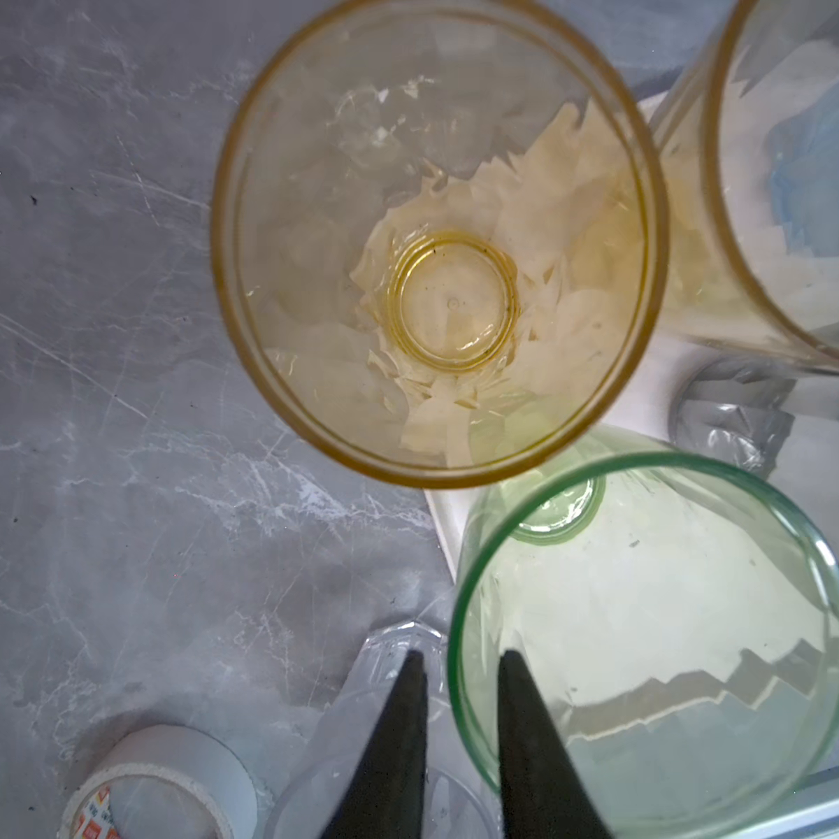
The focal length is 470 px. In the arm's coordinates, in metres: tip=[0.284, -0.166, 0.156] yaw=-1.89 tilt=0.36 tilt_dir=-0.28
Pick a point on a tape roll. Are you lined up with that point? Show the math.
Tape roll: at (175, 756)
Where the gripper would land: (459, 683)
Offset right in the image ≈ -0.147 m
Offset up in the image ≈ -0.129 m
Image right, in the arm's axes = (cos(yaw), sin(yaw)) = (cos(-1.89), sin(-1.89)) = (-0.314, -0.949)
Image up, in the arm's axes = (-sin(yaw), cos(yaw)) = (0.949, -0.314)
Move = offset right × image right + offset up × image up = -0.147 × (-0.314, -0.949) + (-0.129) × (0.949, -0.314) = (-0.076, 0.180) m
New position = tip + move = (0.284, -0.166) + (-0.076, 0.180) = (0.208, 0.014) m
Length of the move = √((-0.076)² + 0.180²) = 0.195 m
Lined up (within 0.02 m)? 0.195 ≥ 0.02, so no
